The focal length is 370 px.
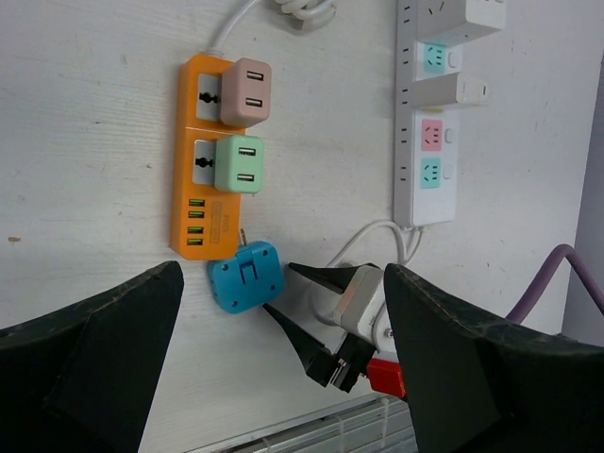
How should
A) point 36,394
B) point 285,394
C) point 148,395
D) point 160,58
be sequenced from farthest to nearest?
point 285,394 → point 160,58 → point 148,395 → point 36,394

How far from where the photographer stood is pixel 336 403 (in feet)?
1.439

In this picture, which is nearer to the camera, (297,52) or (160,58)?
(160,58)

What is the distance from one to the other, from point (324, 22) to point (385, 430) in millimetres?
492

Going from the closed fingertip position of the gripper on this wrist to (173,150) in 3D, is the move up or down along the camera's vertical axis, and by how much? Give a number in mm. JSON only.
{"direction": "up", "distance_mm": 82}

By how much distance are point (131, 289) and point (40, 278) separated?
0.698 ft

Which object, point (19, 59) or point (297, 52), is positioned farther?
point (297, 52)

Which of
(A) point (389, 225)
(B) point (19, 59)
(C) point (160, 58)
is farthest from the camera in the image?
(A) point (389, 225)

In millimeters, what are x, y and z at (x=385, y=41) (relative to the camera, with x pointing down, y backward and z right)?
(-206, -400, 99)

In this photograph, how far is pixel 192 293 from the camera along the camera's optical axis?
1.085 ft

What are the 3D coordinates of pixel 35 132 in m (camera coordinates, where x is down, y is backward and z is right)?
(-0.068, -0.256, -0.182)

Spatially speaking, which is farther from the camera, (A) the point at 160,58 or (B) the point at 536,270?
(B) the point at 536,270

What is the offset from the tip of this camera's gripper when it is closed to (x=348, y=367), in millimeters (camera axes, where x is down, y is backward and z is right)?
(82, -115, 44)

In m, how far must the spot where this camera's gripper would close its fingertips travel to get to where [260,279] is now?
0.200

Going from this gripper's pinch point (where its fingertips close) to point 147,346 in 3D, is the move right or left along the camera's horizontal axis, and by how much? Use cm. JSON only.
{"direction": "left", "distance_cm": 4.2}

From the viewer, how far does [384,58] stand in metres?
0.403

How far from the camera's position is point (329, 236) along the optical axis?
0.399 m

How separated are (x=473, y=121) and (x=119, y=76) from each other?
1.418ft

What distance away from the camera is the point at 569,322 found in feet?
2.455

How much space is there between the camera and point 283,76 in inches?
13.61

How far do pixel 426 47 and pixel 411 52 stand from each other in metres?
0.017

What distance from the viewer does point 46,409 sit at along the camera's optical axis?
7.2cm

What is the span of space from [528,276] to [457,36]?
1.436 ft

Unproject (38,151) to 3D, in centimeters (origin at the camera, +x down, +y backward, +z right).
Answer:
(-5.5, -25.9, -18.1)

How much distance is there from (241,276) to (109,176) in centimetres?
13.6

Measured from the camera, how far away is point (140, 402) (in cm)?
11.2

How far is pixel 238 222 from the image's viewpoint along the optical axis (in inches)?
12.22
